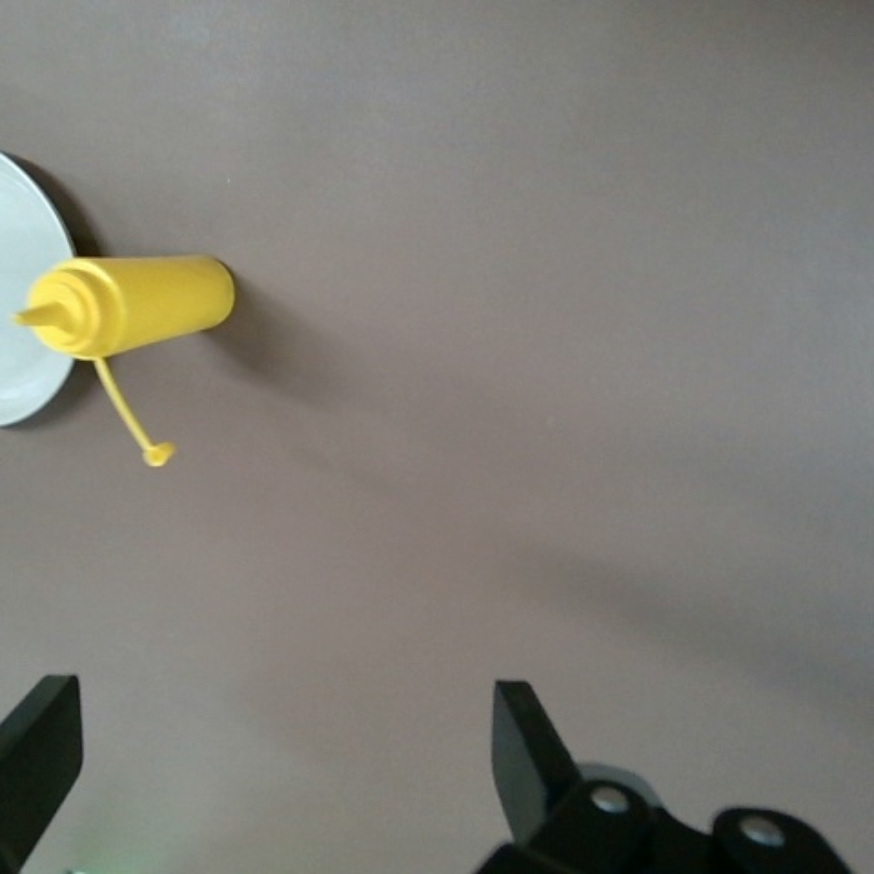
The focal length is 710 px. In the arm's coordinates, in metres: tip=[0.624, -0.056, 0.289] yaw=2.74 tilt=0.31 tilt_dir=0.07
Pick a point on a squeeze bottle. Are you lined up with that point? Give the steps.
Squeeze bottle: at (135, 303)
Going straight down, the gripper lands at: (447, 420)
Gap right in the picture ≈ -0.137 m
Gap up in the picture ≈ 0.078 m
Picture right, in the arm's axes = (cos(yaw), sin(yaw)) = (cos(2.74), sin(2.74)) = (-0.920, 0.391)
Picture up, in the arm's axes = (-sin(yaw), cos(yaw)) = (-0.391, -0.920)
Move = gap right × picture right + gap up × picture up = -0.137 × (-0.920, 0.391) + 0.078 × (-0.391, -0.920) = (0.096, -0.125) m
Target = tip + move = (0.624, -0.056) + (0.096, -0.125) = (0.720, -0.181) m
Distance to move = √(0.096² + (-0.125)²) = 0.158 m
Lined up (within 0.02 m)? 0.158 ≥ 0.02, so no
